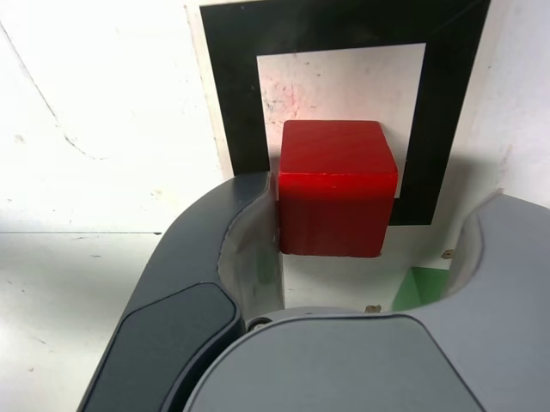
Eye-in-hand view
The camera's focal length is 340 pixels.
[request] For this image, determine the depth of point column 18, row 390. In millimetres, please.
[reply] 390 mm.
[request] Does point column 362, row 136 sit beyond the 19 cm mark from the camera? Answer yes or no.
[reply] No.
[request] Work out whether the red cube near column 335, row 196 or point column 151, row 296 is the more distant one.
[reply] The red cube near column 335, row 196.
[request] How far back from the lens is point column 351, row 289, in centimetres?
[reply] It's roughly 21.2 cm from the lens.
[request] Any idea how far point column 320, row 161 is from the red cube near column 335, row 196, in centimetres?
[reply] Looks like 1.3 cm.
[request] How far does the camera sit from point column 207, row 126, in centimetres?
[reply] Estimated at 14.8 cm.
